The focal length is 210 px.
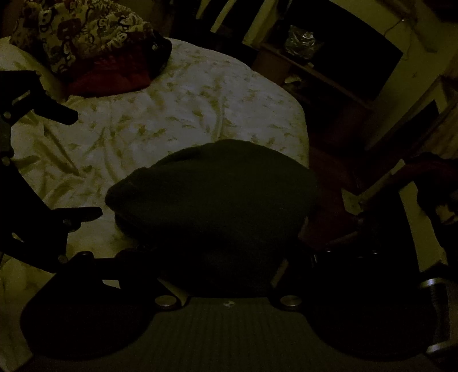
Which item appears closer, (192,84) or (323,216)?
(192,84)

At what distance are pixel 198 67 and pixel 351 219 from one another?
1.321m

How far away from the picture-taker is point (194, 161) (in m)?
0.309

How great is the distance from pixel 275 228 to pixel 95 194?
0.330 metres

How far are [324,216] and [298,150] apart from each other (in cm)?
82.1

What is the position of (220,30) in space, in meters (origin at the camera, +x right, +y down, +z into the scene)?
(-0.100, -1.378, 1.462)

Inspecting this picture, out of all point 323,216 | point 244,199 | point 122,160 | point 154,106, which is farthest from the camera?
point 323,216

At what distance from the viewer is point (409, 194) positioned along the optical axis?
2.050ft

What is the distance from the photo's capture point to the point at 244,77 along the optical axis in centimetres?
83.3

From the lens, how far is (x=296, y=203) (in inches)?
9.71

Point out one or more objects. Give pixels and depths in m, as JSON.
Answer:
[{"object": "dark folded garment", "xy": [214, 194], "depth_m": 0.231}, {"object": "dark red cloth", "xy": [108, 80], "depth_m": 0.516}, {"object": "patterned cloth", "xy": [86, 34], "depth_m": 0.402}]

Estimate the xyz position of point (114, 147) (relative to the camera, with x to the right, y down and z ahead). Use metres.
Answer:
(-0.266, -0.095, 0.419)

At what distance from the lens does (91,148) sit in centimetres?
40.1

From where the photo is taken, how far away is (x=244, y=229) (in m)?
0.208

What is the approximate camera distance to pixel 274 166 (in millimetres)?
297

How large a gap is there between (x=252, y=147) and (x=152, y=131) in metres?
0.257

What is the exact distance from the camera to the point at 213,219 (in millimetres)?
207

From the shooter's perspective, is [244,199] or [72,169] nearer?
[244,199]
